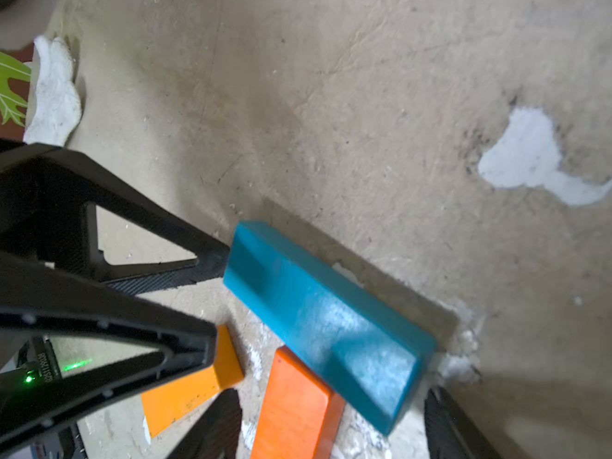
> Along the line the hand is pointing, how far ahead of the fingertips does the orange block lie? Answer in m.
0.011 m.
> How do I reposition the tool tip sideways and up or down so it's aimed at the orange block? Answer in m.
Left by 0.017 m, down by 0.030 m.
